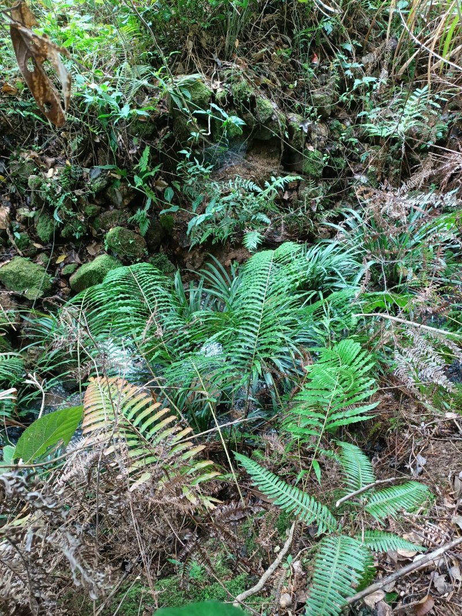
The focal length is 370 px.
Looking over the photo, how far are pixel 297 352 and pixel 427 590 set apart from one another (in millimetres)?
1279

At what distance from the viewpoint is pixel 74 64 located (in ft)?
10.3

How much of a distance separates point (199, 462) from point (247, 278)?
1.23 m

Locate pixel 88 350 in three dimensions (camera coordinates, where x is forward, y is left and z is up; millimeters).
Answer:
(2311, 892, -266)

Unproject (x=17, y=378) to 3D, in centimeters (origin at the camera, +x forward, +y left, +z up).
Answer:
(253, 147, -48)

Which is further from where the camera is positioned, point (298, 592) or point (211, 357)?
point (211, 357)

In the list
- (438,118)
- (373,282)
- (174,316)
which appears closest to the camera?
(174,316)

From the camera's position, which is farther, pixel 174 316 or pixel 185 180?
pixel 185 180

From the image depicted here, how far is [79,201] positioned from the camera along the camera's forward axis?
3.24 m

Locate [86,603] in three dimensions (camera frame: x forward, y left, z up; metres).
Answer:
(1.16, 0.45, -0.93)

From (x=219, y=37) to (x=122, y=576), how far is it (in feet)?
13.8

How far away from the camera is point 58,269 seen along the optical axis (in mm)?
3215

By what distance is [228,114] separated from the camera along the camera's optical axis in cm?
341

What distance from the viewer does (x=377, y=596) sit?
1202 millimetres

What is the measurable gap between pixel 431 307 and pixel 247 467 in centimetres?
116

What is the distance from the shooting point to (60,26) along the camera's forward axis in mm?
3594

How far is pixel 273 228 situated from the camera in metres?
3.42

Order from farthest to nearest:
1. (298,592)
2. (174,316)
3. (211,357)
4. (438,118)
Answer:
(438,118) → (174,316) → (211,357) → (298,592)

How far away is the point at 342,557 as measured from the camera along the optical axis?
1.02 metres

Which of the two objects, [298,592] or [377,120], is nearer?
[298,592]

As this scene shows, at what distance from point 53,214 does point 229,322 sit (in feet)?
6.56

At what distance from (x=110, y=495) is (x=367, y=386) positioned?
42.5 inches

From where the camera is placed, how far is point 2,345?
108 inches
